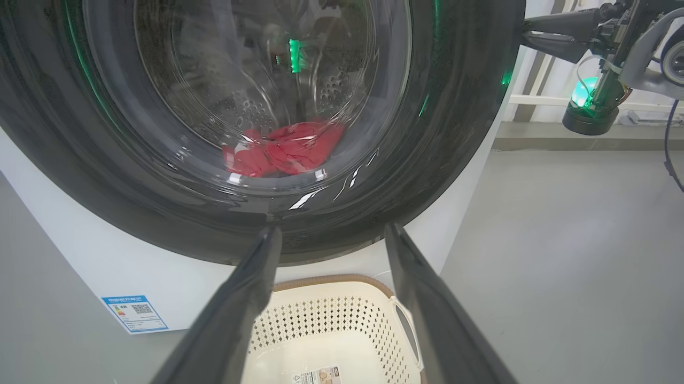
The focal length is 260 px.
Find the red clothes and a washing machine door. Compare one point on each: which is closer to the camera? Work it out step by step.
Red clothes: pixel (284, 149), depth ~ 37.8 cm
Washing machine door: pixel (161, 176), depth ~ 29.5 cm
Comparison: 29.5 < 37.8
Closer to the camera: washing machine door
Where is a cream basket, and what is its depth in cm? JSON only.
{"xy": [332, 282], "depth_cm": 45.7}
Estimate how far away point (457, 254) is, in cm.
73.0
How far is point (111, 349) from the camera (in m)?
0.476
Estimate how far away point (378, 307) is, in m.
0.461
